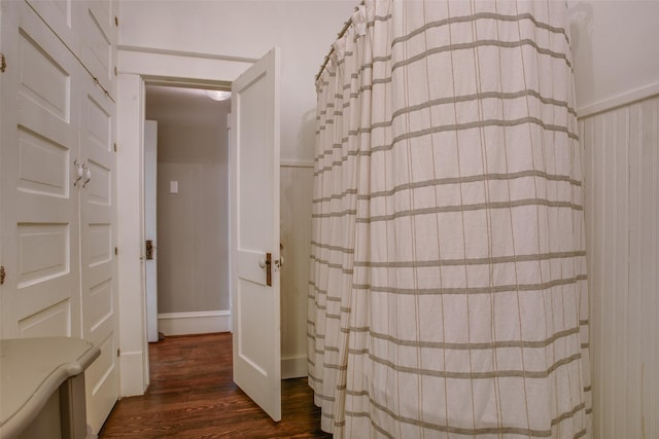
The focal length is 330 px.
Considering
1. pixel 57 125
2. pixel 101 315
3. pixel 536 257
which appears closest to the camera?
pixel 536 257

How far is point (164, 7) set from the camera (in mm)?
2068

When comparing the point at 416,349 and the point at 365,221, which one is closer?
the point at 416,349

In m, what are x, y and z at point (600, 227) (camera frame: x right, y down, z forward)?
(0.87, 0.03, 1.06)

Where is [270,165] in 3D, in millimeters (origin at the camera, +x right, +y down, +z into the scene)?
(-307, -283, 1715)

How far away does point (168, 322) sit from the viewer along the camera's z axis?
3.23m

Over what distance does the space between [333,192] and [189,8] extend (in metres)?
1.57

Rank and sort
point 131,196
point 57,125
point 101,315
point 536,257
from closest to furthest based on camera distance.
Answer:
point 536,257
point 57,125
point 101,315
point 131,196

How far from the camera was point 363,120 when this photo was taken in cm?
128

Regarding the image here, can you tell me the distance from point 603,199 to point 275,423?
1752 millimetres

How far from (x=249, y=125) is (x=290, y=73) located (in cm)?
60

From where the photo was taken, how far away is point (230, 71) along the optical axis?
7.14 feet

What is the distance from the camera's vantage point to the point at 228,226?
3.43 meters

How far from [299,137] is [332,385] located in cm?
158

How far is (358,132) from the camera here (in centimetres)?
136

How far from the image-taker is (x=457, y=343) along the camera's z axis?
0.97 meters

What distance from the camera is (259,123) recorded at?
6.08ft

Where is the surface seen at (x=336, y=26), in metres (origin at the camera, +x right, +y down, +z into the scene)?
(0.05, -1.38, 2.37)

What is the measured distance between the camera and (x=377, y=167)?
118 centimetres

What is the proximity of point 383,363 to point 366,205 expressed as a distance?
1.86 ft

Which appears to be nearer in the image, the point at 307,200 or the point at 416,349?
the point at 416,349

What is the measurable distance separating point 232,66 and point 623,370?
242cm

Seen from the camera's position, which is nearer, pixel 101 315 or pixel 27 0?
pixel 27 0
